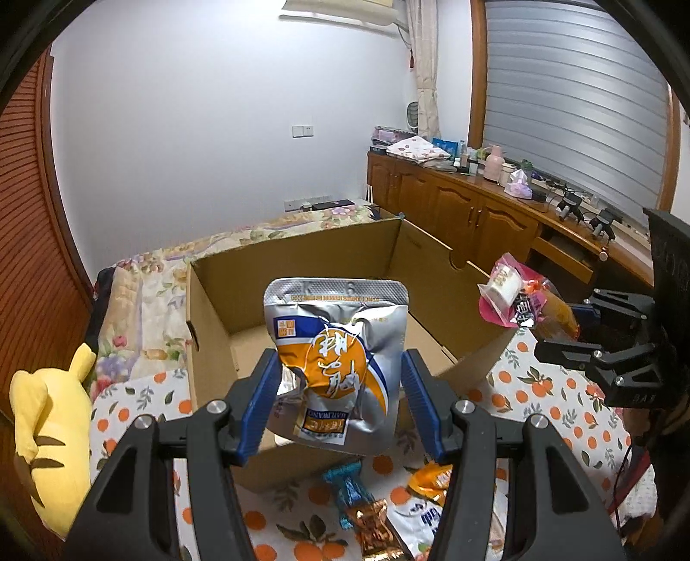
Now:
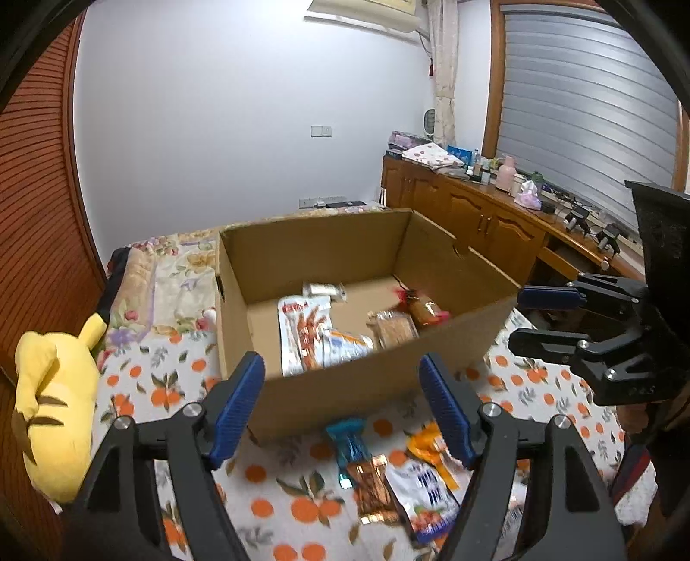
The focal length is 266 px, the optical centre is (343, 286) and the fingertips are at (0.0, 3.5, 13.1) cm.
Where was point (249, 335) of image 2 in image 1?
[234, 371]
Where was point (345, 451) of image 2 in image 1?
[344, 495]
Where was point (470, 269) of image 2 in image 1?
[469, 282]
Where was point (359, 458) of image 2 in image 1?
[360, 501]
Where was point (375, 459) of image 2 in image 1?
[376, 502]
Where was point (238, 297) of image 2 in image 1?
[217, 330]
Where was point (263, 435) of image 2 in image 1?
[258, 482]
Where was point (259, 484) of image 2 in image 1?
[259, 531]
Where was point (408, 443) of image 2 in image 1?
[409, 480]
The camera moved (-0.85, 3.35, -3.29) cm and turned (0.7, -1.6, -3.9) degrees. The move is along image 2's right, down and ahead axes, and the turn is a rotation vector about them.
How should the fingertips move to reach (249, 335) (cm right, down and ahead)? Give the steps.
In image 1: (234, 371)
Lens distortion: too large to triangulate
Depth by eye ≈ 32.8 cm
Right of the camera ≈ -12.2 cm
Down from the camera ≈ 6.3 cm
Offset = (right, down, depth) - fingertips = (-12.2, 6.3, 32.8) - (0.0, 3.5, 13.1) = (-12.2, 2.8, 19.7) cm
If I closed now, would that point be between the fingertips? no
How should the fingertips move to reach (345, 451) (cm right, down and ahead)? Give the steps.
In image 1: (344, 495)
Lens distortion: too large to triangulate
Depth by eye ≈ 21.0 cm
Right of the camera ≈ 0.2 cm
Down from the camera ≈ 15.2 cm
Offset = (right, down, depth) - fingertips = (0.2, 15.2, 21.0) - (0.0, 3.5, 13.1) = (0.2, 11.7, 7.9) cm
If I closed now, would that point be between the fingertips? no
